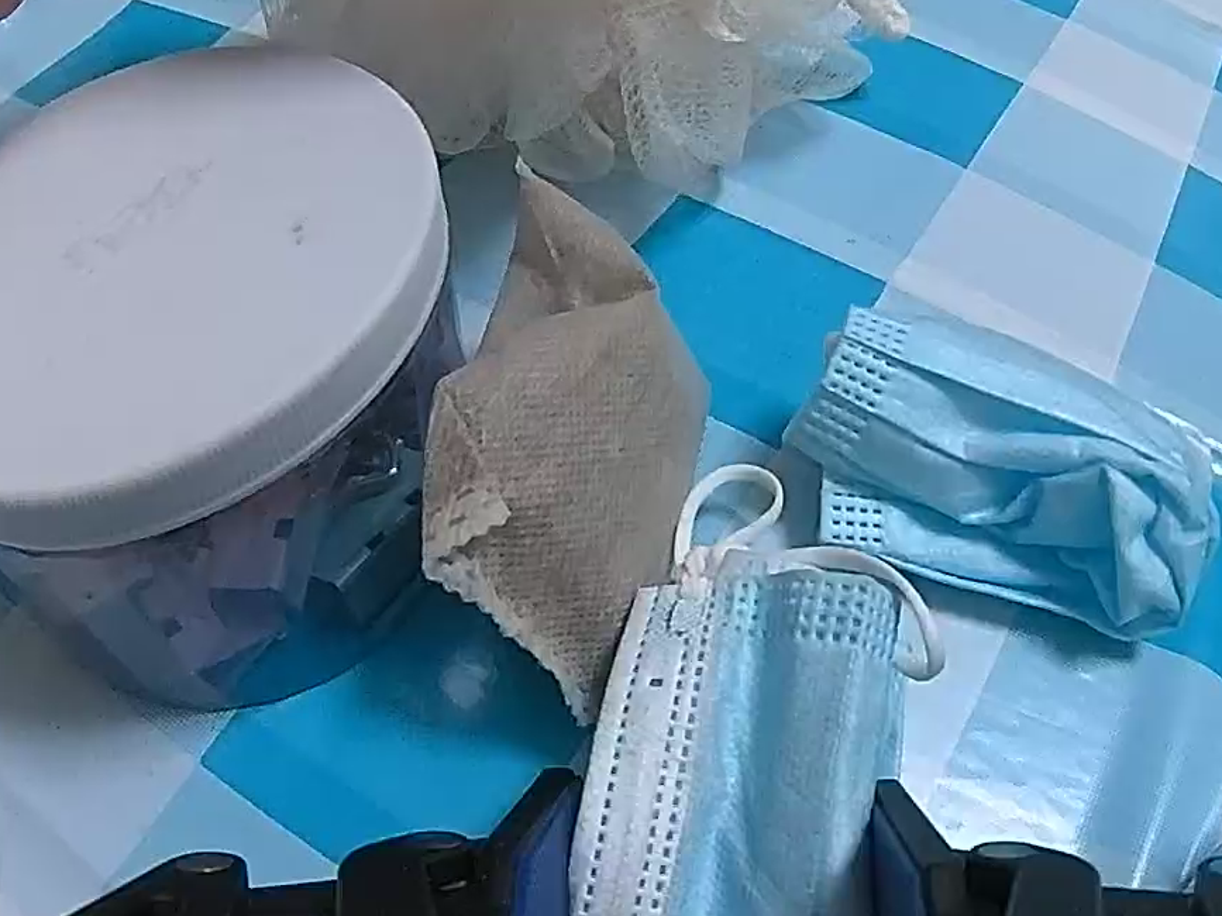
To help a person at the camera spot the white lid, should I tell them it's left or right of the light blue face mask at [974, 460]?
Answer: left
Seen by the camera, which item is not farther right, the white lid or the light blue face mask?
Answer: the white lid
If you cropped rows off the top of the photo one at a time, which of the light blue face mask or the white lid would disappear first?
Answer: the white lid
